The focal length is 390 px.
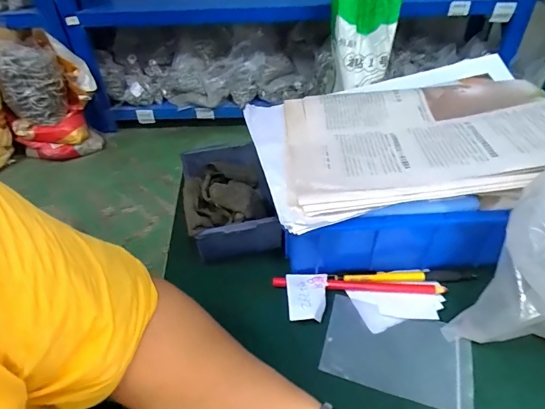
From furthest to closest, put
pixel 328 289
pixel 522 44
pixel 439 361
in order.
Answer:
pixel 522 44
pixel 328 289
pixel 439 361

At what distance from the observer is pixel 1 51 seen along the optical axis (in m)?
2.134

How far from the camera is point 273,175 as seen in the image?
398 mm

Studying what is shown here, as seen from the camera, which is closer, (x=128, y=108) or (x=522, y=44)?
(x=522, y=44)

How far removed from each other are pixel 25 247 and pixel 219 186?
244mm

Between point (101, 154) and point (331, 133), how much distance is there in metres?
1.956

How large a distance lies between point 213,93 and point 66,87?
0.847 m

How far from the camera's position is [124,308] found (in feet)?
0.780

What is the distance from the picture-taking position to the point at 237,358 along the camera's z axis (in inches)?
10.86

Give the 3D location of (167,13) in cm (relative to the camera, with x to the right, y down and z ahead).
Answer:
(-57.4, -104.3, 214.7)

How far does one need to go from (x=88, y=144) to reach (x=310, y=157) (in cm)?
205.0

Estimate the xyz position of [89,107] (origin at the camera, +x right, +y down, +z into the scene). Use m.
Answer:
(-1.016, -0.541, 2.192)

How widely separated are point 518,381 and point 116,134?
234.9cm

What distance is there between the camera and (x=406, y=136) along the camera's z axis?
0.408 metres

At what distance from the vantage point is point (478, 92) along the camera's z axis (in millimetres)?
449

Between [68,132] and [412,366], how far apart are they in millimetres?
2190

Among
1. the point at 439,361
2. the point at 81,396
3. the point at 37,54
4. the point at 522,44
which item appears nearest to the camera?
the point at 81,396

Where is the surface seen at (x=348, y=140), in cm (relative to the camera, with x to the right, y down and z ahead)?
(8.0, -6.7, 41.5)

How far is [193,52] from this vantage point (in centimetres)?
221.2

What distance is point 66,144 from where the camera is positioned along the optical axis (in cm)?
210.2

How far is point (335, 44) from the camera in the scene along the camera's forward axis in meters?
1.542

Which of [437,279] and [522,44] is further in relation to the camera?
[522,44]

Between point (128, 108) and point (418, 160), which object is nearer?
point (418, 160)
